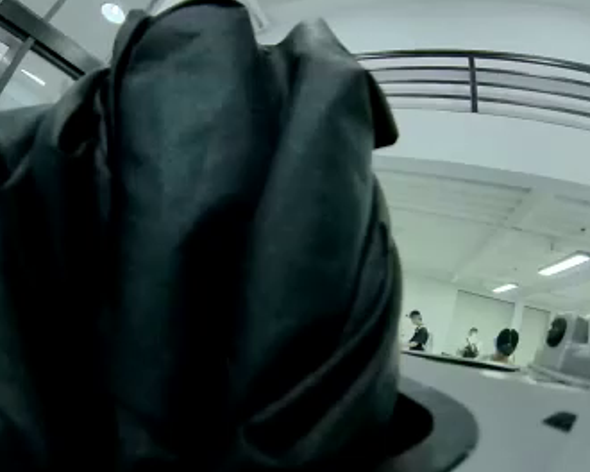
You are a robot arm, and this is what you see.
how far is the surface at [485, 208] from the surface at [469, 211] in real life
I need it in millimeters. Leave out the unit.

206

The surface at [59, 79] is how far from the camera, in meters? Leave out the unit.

1.805

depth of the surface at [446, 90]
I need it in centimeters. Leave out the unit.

217.7

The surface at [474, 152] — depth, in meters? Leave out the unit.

1.864

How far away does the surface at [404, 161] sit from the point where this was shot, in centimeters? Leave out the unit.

212.9

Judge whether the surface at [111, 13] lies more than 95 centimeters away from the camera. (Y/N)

Y.

